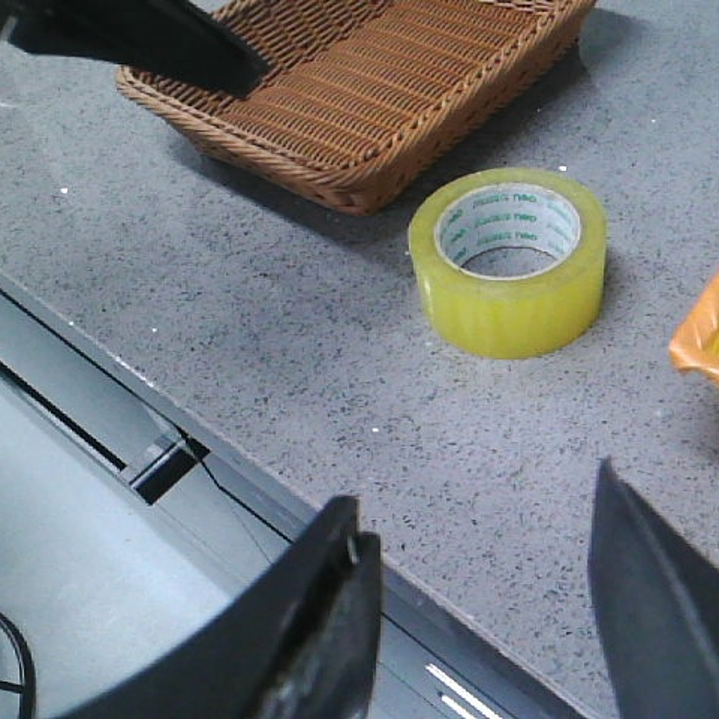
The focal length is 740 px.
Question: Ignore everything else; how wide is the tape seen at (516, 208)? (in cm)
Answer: 10.1

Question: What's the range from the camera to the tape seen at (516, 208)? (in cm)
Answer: 44.4

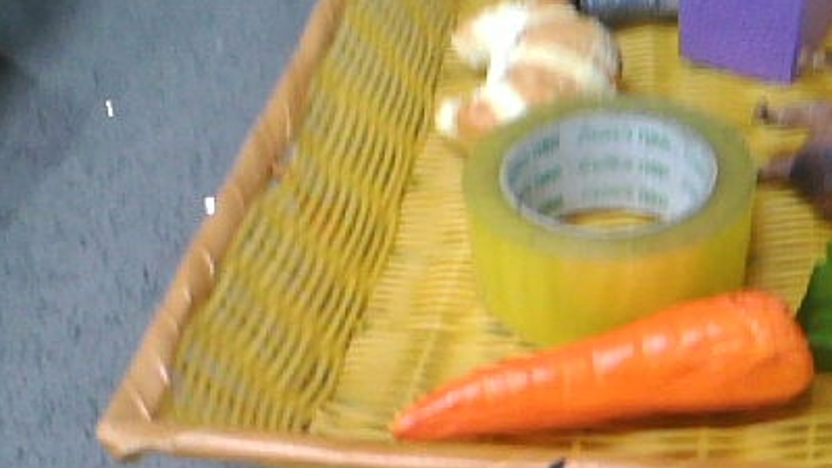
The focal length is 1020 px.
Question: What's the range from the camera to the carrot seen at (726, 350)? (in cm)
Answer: 33.1

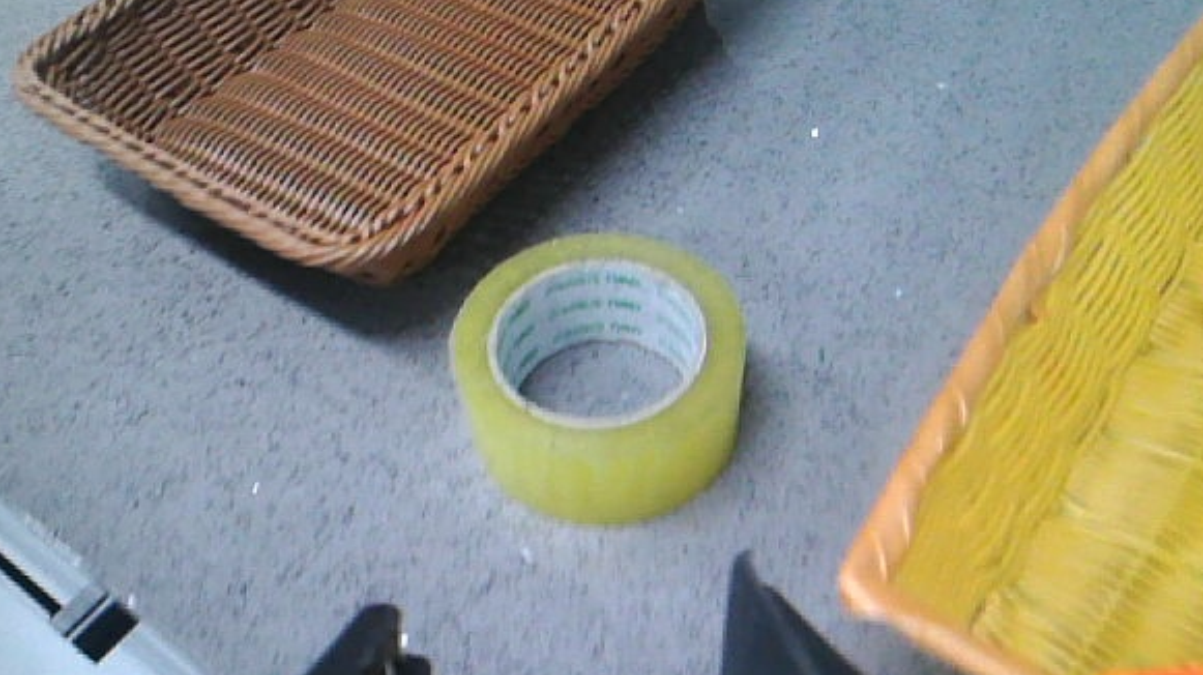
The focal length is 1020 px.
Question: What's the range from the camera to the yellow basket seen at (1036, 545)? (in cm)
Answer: 34.5

